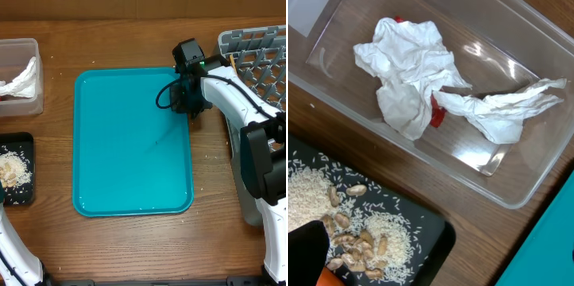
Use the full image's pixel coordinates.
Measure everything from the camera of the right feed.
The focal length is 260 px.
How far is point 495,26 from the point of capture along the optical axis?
325 millimetres

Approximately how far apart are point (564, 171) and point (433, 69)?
0.24 m

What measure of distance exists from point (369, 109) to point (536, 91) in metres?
0.22

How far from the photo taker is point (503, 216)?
1.200 feet

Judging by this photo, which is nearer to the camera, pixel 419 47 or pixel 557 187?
pixel 419 47

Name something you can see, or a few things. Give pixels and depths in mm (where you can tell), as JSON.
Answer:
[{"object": "clear tub", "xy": [546, 172]}, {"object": "carrot", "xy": [326, 276]}, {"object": "red wrapper", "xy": [437, 116], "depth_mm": 318}]

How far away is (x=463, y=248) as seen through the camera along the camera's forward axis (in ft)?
1.20

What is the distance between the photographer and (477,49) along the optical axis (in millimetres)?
350

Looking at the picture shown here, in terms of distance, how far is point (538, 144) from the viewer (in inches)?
14.17

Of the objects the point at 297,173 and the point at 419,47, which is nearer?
the point at 419,47

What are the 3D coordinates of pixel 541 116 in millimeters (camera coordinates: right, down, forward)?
(157, -38, 356)

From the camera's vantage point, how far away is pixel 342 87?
348mm

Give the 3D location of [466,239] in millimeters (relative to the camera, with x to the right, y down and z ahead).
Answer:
(51, 137, 366)

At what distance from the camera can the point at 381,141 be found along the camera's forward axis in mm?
353

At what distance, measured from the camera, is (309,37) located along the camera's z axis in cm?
32.4

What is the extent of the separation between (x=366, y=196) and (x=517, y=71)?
0.27 metres

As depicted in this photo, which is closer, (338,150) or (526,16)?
(526,16)

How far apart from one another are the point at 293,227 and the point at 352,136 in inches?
5.39
